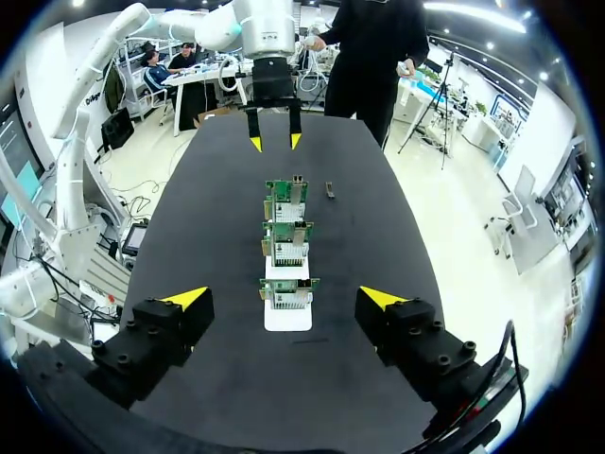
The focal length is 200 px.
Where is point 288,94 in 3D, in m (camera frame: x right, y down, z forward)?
(-0.005, -0.223, 0.299)

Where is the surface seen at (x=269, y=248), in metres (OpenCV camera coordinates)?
(-0.032, 0.040, 0.292)

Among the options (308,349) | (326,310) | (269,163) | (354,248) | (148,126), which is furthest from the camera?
(148,126)

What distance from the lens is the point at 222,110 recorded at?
2002mm

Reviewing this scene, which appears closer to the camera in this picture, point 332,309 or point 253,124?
point 332,309

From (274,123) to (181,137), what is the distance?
2018 millimetres

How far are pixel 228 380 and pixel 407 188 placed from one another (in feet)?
6.462

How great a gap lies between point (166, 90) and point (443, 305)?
3714 mm

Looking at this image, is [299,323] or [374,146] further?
[374,146]

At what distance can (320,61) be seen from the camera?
4224 millimetres

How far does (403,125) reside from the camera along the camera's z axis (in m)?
2.542

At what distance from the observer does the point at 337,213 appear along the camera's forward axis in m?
0.446

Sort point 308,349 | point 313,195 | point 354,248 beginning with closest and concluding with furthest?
point 308,349, point 354,248, point 313,195

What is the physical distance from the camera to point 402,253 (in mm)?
388

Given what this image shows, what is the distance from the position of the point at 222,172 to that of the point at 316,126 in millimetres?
391

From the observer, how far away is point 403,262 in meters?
0.373

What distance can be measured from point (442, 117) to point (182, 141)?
4726mm

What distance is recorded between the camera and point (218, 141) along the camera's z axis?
0.613m

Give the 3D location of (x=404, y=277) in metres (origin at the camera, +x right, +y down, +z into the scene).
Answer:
(0.231, 0.116, 0.354)

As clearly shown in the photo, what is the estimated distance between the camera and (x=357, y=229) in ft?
1.385

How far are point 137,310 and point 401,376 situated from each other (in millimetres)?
396

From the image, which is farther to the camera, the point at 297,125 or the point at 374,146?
the point at 374,146

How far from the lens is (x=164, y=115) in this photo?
243.8cm
